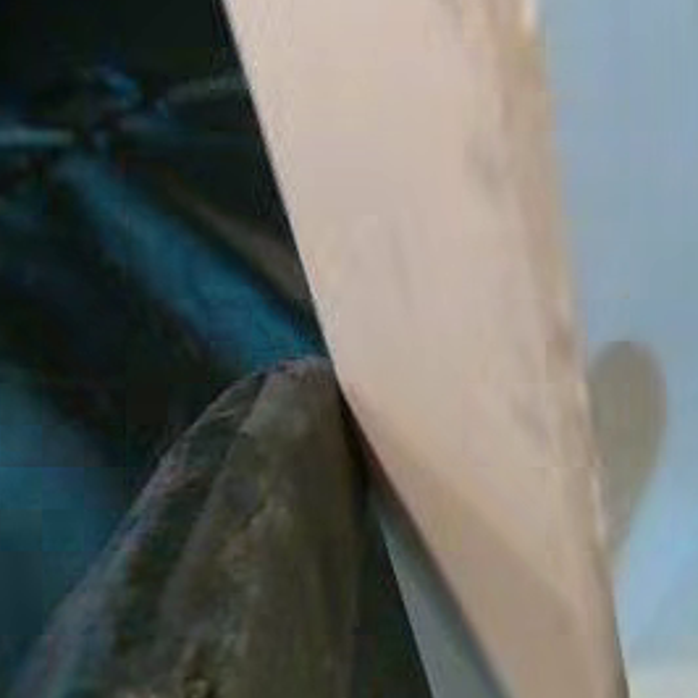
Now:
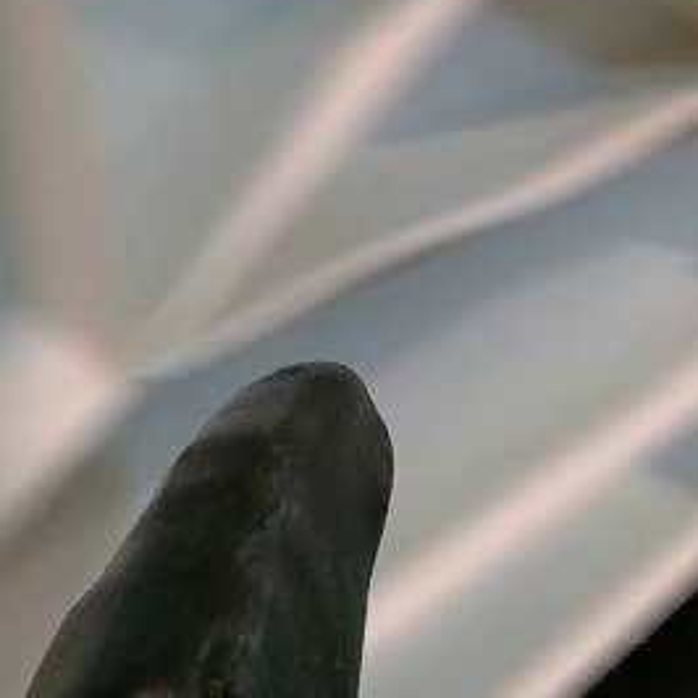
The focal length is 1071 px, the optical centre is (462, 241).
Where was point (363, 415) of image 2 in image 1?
on the gripper
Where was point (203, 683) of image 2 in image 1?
on the gripper
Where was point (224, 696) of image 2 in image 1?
on the gripper
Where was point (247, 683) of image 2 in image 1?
on the gripper
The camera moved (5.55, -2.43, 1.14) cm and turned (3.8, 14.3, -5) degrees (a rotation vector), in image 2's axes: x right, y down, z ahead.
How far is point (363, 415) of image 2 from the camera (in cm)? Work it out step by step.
Same point in image 1: it moves with the camera, so can't triangulate
Depth by eye ≈ 9.3 cm
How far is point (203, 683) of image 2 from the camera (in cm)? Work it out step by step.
Same point in image 1: it moves with the camera, so can't triangulate
Depth by eye ≈ 6.0 cm
